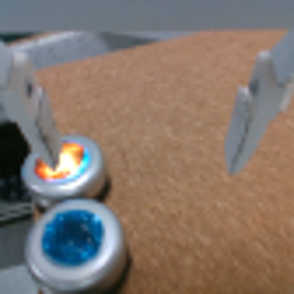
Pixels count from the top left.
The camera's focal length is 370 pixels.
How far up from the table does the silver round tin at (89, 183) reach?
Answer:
41 millimetres
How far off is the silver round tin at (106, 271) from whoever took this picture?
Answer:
242 millimetres
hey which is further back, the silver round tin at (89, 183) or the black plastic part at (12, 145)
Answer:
the black plastic part
